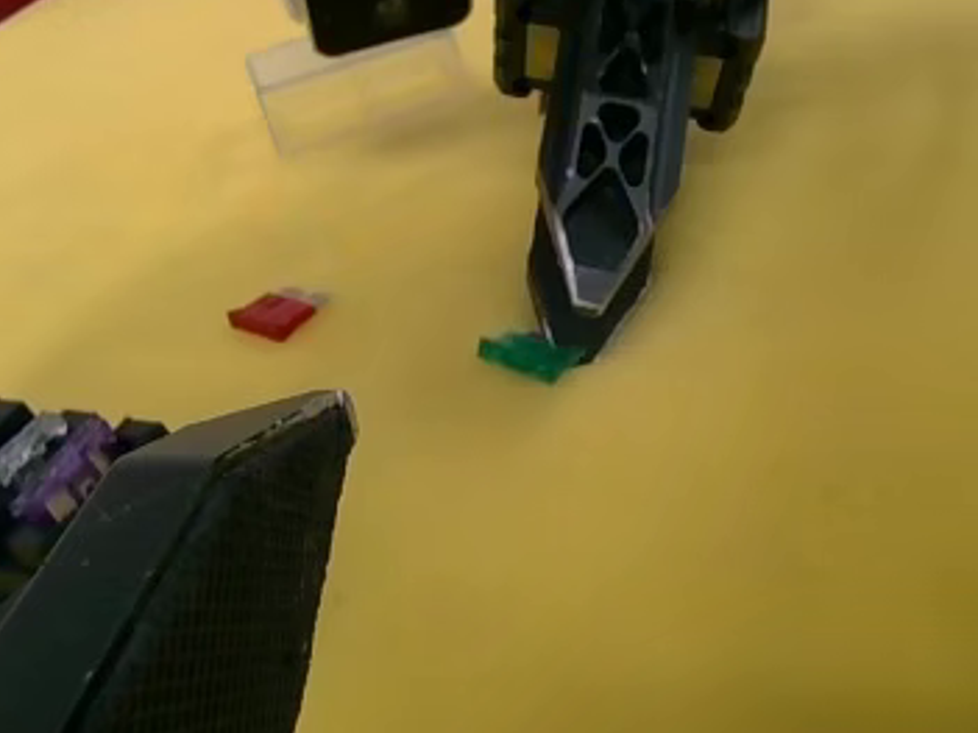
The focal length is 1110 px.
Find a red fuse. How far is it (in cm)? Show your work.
Position in the image: (274, 316)
Endpoints: (246, 331), (322, 296)
Apparent size = √((322 - 246)² + (331 - 296)²) = 84 px
Physical size ≈ 2.0 cm
Distance = focal length · physical size / apparent size = 1110 · 2.0 / 84 = 26.4 cm
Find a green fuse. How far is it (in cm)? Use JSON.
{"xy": [528, 355], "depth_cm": 23.0}
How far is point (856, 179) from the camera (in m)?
0.266
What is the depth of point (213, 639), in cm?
7.0
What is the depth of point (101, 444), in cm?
18.8
